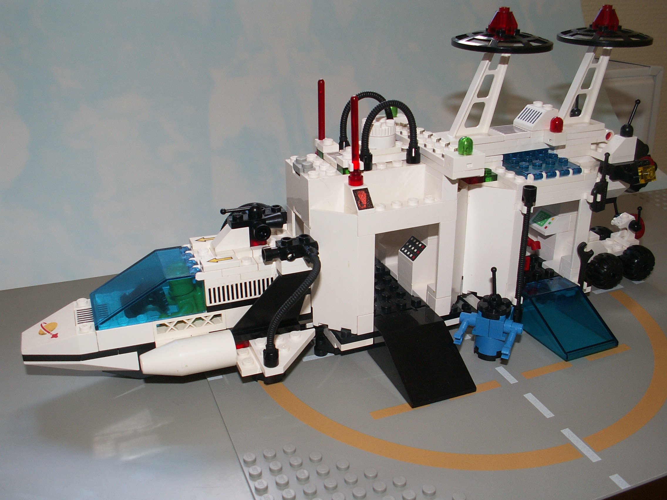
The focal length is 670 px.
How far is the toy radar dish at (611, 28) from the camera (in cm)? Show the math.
Opposite edges: (556, 37), (652, 37)
Actual size ≈ 4.8 cm
Size in pixels = 652 − 556 = 96 px
Depth = focal length × actual size ÷ size in pixels = 670 × 4.8 ÷ 96 = 33.5 cm
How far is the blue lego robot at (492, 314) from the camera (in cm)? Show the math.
Opposite edges: (496, 268), (453, 343)
Actual size ≈ 4.0 cm
Size in pixels = √((496 − 453)² + (343 − 268)²) = 86 px
Depth = focal length × actual size ÷ size in pixels = 670 × 4.0 ÷ 86 = 31.2 cm
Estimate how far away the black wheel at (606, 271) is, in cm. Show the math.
Opposite edges: (585, 271), (623, 271)
Actual size ≈ 2.1 cm
Size in pixels = 623 − 585 = 38 px
Depth = focal length × actual size ÷ size in pixels = 670 × 2.1 ÷ 38 = 37.0 cm
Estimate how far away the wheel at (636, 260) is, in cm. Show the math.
Opposite edges: (636, 244), (636, 280)
Actual size ≈ 2.1 cm
Size in pixels = 280 − 244 = 36 px
Depth = focal length × actual size ÷ size in pixels = 670 × 2.1 ÷ 36 = 39.1 cm
